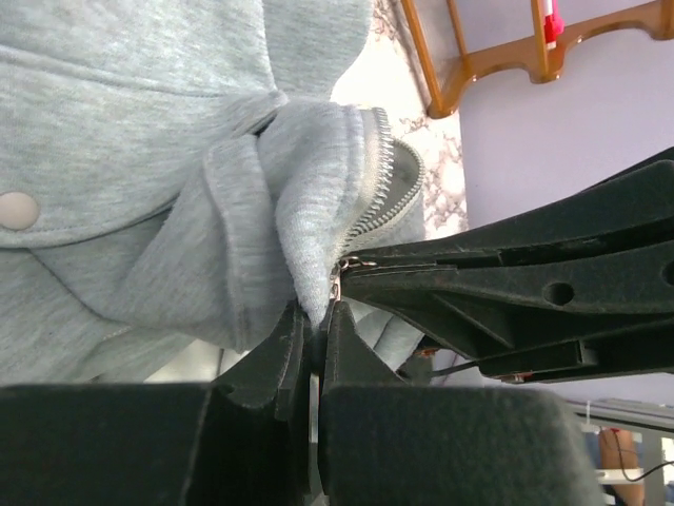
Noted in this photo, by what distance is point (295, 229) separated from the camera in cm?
12.8

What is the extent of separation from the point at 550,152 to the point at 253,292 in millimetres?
710

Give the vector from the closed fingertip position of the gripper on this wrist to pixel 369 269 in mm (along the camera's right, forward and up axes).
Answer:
(18, 16, 14)

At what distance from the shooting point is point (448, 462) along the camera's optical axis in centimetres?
3.1

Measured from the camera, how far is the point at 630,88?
24.77 inches

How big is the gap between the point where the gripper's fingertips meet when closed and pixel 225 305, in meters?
0.037

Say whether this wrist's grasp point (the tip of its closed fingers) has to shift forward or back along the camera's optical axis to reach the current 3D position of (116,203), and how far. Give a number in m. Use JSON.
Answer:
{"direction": "forward", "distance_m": 0.039}

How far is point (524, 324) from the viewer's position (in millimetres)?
173

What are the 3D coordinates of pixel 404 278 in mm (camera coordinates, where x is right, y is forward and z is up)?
(25, 160, -8)

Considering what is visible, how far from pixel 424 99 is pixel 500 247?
19.92 inches

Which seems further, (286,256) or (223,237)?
(223,237)

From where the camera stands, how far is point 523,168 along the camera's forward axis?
732mm

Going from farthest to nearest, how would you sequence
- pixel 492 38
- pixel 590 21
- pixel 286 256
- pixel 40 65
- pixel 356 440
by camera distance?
pixel 492 38 > pixel 590 21 > pixel 40 65 > pixel 286 256 > pixel 356 440

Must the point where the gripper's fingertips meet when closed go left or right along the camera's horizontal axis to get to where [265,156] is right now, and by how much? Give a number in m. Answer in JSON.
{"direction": "left", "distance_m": 0.021}

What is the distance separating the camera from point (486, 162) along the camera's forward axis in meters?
0.764

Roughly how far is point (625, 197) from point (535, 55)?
1.682ft

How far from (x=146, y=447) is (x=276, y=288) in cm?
11.4

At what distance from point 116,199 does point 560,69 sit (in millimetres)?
581

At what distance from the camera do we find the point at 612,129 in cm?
65.2

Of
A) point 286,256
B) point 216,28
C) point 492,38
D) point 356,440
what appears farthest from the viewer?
point 492,38

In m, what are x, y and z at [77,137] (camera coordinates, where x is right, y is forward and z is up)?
(-0.108, 0.167, 0.049)

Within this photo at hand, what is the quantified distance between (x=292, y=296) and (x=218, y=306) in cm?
3.3

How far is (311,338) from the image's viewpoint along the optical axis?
11.4 centimetres

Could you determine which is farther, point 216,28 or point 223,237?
point 216,28

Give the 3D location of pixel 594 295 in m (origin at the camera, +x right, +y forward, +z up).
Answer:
(0.084, 0.135, -0.012)

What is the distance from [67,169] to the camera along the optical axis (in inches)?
6.60

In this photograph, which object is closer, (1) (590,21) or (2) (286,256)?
(2) (286,256)
